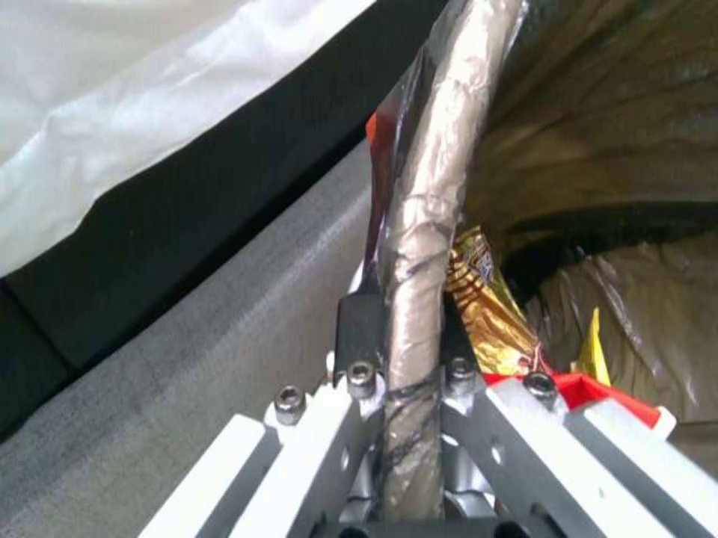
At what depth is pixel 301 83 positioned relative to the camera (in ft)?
1.03

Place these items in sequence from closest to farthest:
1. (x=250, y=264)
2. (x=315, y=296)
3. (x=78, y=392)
(x=78, y=392) < (x=250, y=264) < (x=315, y=296)

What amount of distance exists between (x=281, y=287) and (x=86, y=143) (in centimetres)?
17.5

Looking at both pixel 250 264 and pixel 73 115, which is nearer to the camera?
pixel 73 115

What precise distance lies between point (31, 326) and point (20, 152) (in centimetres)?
11.3

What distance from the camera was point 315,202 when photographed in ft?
1.17

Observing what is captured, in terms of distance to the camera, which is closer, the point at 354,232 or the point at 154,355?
the point at 154,355

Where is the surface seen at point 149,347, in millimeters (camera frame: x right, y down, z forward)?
(-152, 41, 267)

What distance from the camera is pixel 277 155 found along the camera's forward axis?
32.0 cm

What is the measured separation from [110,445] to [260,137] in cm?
19.8

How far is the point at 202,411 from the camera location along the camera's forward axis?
0.29 m

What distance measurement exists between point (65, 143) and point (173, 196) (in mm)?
101

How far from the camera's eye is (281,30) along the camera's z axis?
0.19 meters

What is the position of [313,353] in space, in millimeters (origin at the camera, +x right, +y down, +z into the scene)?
(-45, 65, 394)

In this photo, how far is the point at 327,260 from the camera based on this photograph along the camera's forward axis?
35.1cm

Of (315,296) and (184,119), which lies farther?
(315,296)

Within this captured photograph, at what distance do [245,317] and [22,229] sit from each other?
0.523 feet

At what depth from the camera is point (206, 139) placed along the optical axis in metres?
0.26

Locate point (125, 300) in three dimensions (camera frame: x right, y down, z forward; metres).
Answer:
(-0.160, 0.014, 0.253)

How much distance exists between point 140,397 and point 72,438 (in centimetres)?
4.2

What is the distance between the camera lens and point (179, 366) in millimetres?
270

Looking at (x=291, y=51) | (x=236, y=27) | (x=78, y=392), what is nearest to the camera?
(x=236, y=27)

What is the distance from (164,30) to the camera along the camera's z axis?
0.16 meters
